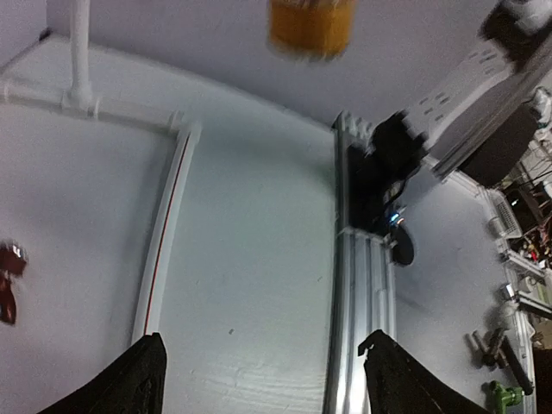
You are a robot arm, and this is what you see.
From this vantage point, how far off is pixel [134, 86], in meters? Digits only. 0.466
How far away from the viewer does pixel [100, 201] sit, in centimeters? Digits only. 32.9
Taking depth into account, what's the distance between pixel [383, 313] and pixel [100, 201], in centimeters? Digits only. 40.4
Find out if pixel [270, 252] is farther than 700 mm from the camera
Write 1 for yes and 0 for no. 0
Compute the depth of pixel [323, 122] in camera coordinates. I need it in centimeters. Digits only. 63.3
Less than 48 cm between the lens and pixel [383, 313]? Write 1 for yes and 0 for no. 1
